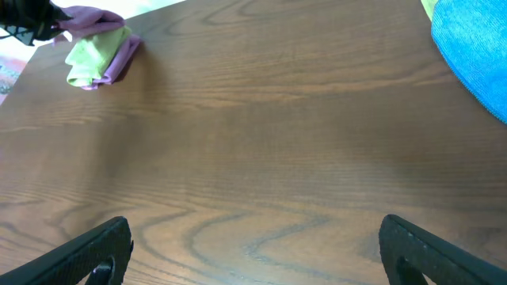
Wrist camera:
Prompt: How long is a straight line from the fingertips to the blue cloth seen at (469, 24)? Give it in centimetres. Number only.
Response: 41.4

